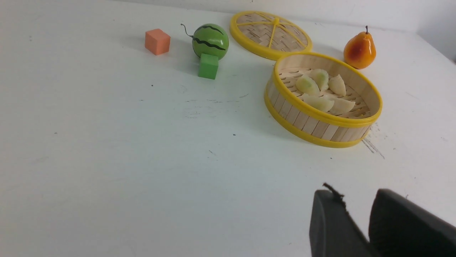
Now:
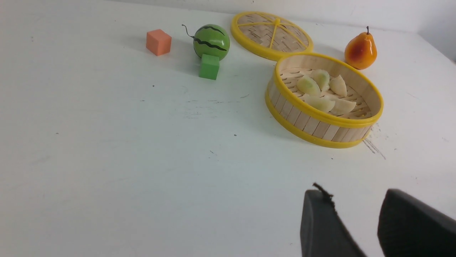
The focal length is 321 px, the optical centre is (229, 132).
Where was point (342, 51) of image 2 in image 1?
[341, 51]
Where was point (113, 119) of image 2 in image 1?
[111, 119]
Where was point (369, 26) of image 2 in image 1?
[368, 25]
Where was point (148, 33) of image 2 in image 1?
[147, 33]
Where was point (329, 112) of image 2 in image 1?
[328, 111]
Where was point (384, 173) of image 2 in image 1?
[383, 173]
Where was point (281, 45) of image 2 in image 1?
[280, 44]
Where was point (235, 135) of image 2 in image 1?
[234, 134]
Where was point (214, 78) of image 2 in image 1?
[213, 78]
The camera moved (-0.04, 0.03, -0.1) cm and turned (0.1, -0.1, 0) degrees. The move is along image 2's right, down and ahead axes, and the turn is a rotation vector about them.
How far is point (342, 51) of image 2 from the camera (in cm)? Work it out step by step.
Same point in image 1: (341, 51)
Lens distortion: small
Without the rotation = (341, 51) rotated by (-0.1, 0.1, 0) degrees = (342, 52)
Parallax in y = 52 - 51 = 1 px, too small to triangulate
Depth by eye ≈ 91.0 cm
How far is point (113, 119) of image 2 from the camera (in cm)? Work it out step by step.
Same point in image 1: (111, 119)
Lens distortion: small
Without the rotation = (111, 119) rotated by (-0.1, 0.1, 0) degrees = (112, 120)
Parallax in x = 112 - 113 = -1 px, too small to triangulate
Depth by eye ≈ 51.0 cm
